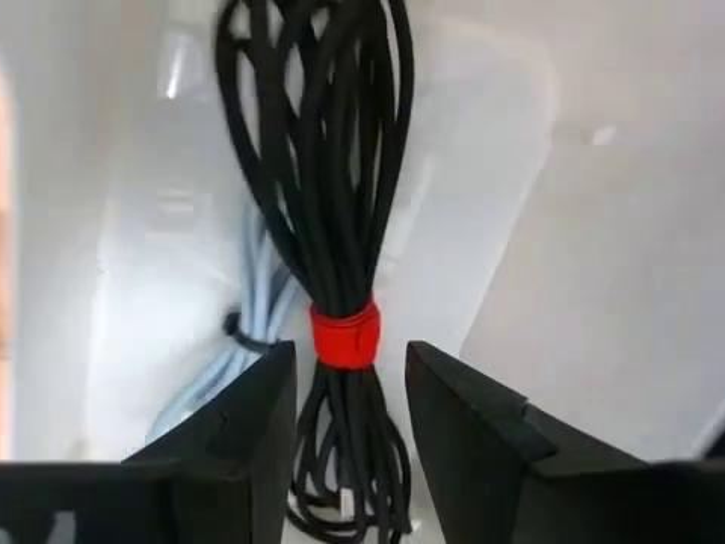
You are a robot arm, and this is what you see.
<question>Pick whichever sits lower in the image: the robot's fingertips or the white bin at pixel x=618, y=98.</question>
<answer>the robot's fingertips</answer>
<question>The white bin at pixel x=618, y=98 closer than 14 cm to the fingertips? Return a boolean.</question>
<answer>true</answer>
